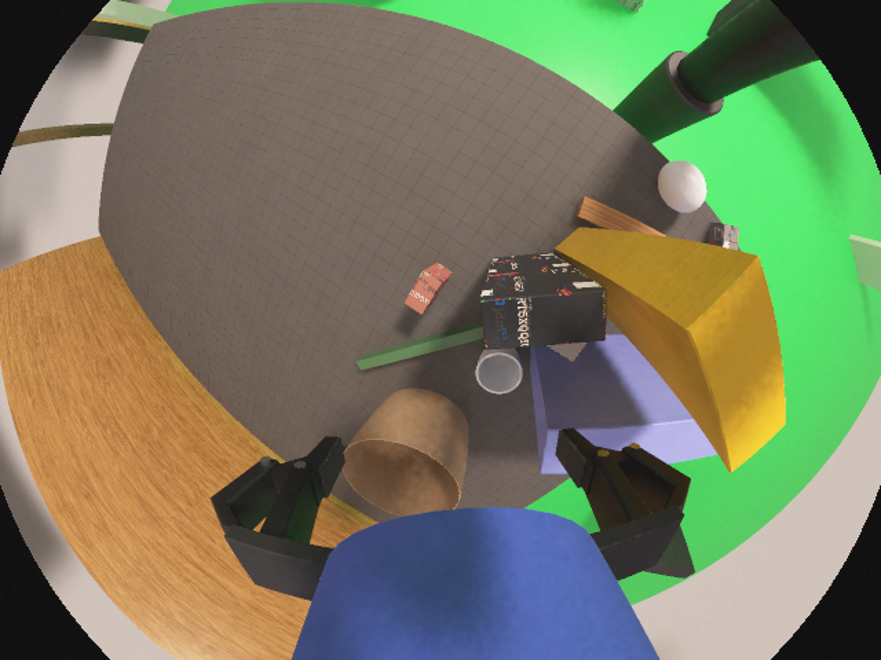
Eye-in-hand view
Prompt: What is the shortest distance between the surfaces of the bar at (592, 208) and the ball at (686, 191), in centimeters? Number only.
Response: 3.1

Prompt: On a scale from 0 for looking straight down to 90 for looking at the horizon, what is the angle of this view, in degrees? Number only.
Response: 24

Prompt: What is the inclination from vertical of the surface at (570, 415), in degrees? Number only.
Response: 0

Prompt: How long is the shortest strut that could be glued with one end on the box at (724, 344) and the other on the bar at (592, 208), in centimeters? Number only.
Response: 0.9

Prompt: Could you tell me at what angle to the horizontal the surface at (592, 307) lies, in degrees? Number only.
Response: 0

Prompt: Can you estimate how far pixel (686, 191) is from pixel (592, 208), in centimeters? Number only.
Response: 10.4

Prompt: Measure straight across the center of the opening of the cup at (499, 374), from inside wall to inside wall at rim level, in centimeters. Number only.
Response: 4.4

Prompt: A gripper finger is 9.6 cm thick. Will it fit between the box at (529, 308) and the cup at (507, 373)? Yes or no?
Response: no

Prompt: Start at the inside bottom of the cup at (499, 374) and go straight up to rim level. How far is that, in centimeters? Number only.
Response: 4.4

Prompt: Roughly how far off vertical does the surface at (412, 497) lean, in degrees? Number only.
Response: 2

